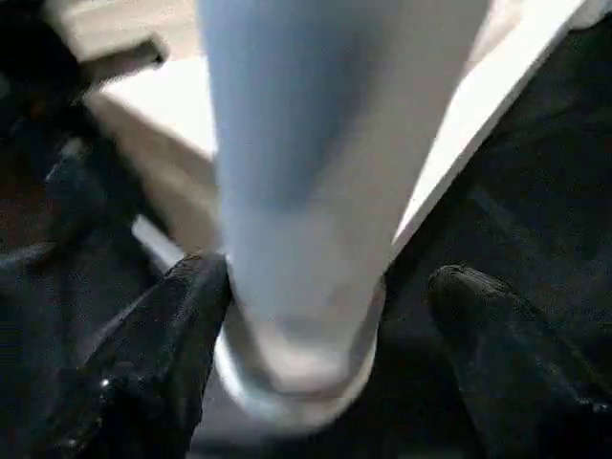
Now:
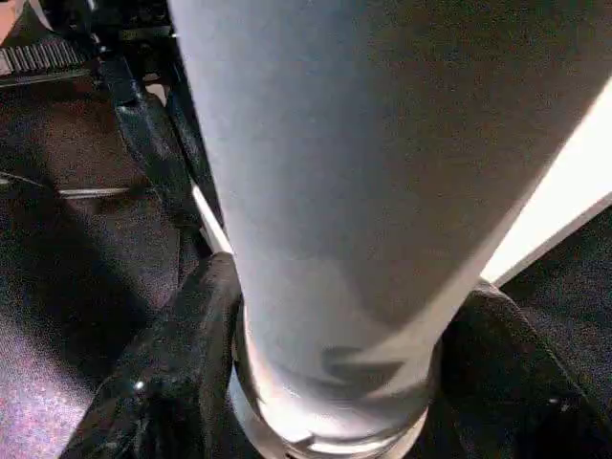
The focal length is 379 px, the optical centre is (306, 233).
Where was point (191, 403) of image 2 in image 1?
on the gripper
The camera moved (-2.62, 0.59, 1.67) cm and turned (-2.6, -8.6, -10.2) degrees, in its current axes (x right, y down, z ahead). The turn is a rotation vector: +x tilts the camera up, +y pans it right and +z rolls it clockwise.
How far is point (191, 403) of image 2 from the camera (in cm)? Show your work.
Match in image 1: it moves with the camera, so can't triangulate
Depth ≈ 6.2 cm
